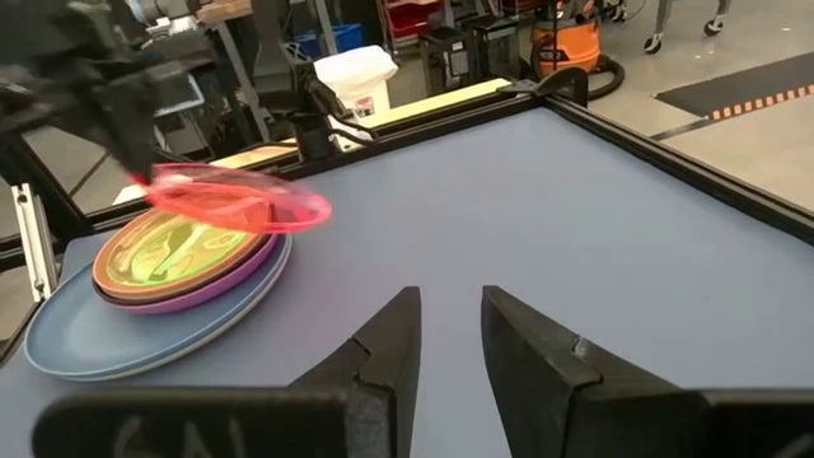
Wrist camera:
1. Say the move that gets the fingers lined up with the wide light-blue plate at pixel (94, 342). Give it in mm.
left 305 mm, then down 175 mm
2. need to line the fingers up with the purple plate at pixel (182, 303), which way, left or right?
left
3. How much higher or lower than the tool line is the purple plate at pixel (182, 303), as seen by the wrist camera (mm)?
down 139 mm
4. Would a 420 mm advance of the TCP along its approach vector fall short of the purple plate at pixel (182, 303)?
no
